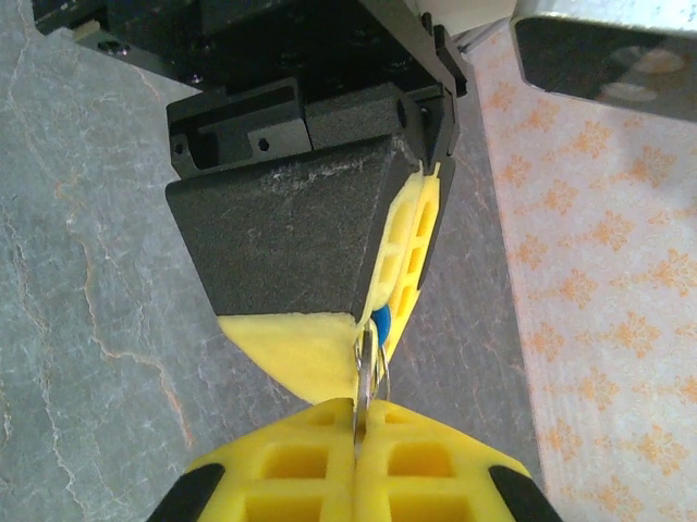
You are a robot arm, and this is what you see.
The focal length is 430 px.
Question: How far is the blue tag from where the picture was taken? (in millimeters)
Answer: It's roughly 105 millimetres from the lens.

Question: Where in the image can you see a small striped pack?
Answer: I don't see a small striped pack.

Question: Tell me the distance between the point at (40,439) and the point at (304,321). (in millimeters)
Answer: About 323 millimetres, straight-line.

